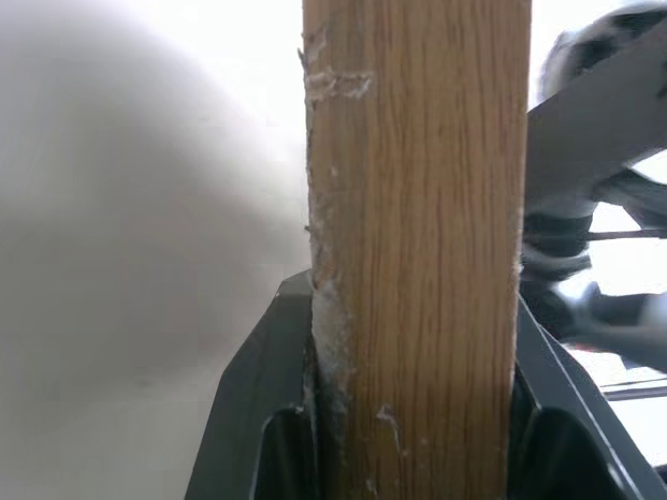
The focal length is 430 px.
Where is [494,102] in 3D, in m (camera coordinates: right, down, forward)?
(0.022, -0.020, 0.056)

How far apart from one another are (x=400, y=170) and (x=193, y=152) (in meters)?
0.13

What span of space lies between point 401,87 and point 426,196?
15 mm

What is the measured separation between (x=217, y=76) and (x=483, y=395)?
0.17 m

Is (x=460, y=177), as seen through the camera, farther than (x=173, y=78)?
No

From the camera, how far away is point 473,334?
0.191 feet

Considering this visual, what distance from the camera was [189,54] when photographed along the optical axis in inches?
6.73

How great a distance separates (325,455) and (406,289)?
2.8cm

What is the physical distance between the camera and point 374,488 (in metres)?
0.06

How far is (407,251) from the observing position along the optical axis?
0.190ft

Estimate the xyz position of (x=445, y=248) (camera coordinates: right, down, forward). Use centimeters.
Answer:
(1.5, 0.0, 5.8)

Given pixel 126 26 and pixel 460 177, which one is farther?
pixel 126 26

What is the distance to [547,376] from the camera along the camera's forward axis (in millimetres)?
61

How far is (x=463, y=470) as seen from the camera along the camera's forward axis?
0.06 metres

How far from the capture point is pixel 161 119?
0.15 metres

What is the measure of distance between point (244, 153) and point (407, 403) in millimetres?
152

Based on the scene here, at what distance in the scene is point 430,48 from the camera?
0.06 m

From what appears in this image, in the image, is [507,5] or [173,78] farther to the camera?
[173,78]

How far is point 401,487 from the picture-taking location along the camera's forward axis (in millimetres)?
60

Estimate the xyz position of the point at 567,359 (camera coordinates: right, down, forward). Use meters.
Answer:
(0.036, 0.017, 0.065)
